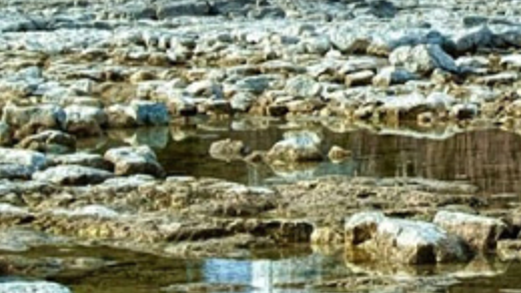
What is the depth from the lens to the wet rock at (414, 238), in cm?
400.4
